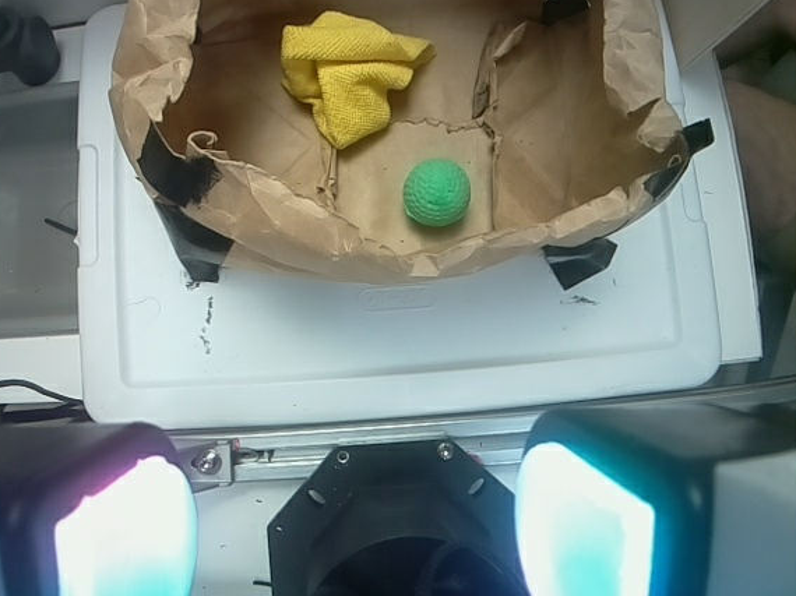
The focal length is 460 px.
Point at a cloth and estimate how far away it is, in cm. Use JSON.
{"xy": [341, 60], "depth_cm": 25.9}
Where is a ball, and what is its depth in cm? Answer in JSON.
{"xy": [437, 184], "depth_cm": 26.0}
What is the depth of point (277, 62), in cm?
30.0
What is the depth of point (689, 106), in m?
0.292
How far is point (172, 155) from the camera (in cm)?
16.8
